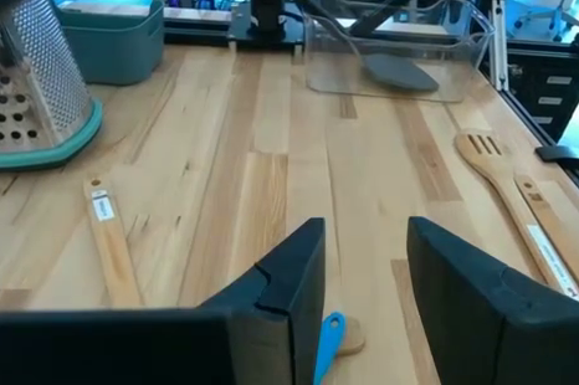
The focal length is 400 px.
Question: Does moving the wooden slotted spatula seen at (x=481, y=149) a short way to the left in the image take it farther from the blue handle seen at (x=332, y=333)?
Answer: No

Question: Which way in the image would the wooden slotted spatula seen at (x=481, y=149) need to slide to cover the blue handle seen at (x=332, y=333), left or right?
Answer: Left

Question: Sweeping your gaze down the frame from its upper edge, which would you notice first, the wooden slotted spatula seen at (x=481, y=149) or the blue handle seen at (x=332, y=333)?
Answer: The wooden slotted spatula

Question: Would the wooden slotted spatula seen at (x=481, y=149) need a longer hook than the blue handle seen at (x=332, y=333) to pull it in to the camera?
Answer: Yes

